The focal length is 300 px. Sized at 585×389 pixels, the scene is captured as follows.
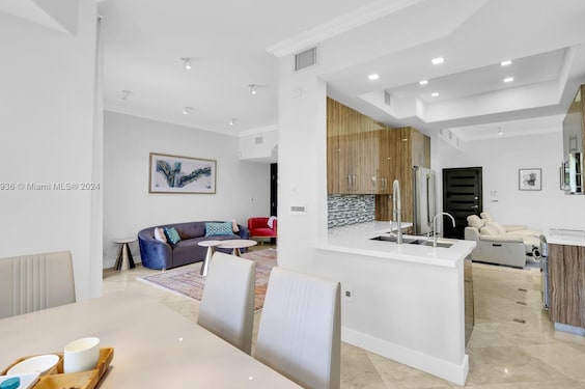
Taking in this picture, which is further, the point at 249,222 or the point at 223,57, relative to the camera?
the point at 249,222

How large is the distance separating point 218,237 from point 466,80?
5236mm

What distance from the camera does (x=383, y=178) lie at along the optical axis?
4.40 meters

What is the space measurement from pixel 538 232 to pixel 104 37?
827 centimetres

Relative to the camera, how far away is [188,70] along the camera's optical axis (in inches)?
143

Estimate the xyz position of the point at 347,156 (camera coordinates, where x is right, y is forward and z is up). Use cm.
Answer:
(67, 355, 47)

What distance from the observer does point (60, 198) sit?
211 centimetres

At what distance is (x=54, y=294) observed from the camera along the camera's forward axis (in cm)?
171

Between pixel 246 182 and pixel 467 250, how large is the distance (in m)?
6.11

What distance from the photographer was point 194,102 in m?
5.01

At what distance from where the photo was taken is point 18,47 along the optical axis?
1942 millimetres

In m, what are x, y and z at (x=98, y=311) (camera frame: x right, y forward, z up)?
(-0.94, 1.48, -0.57)

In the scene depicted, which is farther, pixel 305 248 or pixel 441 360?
pixel 305 248

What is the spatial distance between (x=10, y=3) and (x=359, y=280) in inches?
120

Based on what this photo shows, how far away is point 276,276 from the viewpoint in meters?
1.41

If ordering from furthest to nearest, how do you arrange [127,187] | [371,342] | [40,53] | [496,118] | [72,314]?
[127,187] → [496,118] → [371,342] → [40,53] → [72,314]

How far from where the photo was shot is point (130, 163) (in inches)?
220

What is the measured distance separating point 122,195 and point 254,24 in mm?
4285

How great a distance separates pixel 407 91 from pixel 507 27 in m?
2.19

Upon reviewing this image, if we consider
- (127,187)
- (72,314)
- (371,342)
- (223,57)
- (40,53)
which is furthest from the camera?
(127,187)

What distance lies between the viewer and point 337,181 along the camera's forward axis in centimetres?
335

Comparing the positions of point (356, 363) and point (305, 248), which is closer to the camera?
point (356, 363)

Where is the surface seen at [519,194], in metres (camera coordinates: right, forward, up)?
(5.51, 7.09, 0.01)
